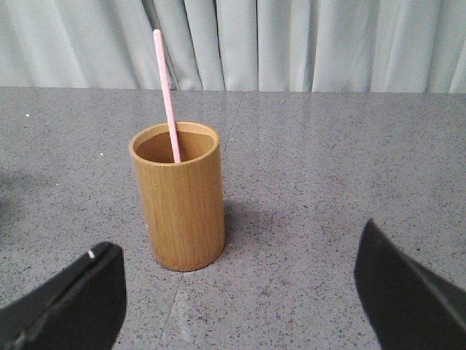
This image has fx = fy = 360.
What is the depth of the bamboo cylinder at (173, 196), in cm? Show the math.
True size ≈ 7.5 cm
Edges: (141, 198), (222, 194)
Apparent size = √((222 − 141)² + (198 − 194)²) = 81 px
Depth = focal length × true size ÷ apparent size = 360 × 7.5 ÷ 81 = 33.3 cm
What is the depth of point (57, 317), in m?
0.078
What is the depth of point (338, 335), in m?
0.303
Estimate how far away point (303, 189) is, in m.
0.469
